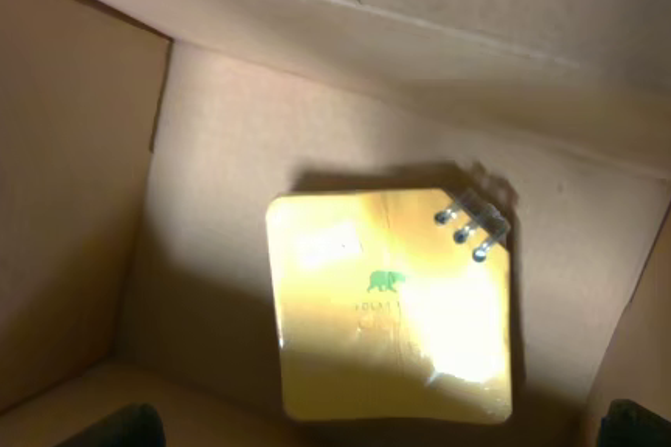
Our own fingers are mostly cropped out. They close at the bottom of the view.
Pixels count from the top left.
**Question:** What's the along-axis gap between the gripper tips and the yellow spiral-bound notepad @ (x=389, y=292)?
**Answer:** Looks like 0.08 m.

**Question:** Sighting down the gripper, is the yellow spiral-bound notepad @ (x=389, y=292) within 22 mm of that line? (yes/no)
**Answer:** yes

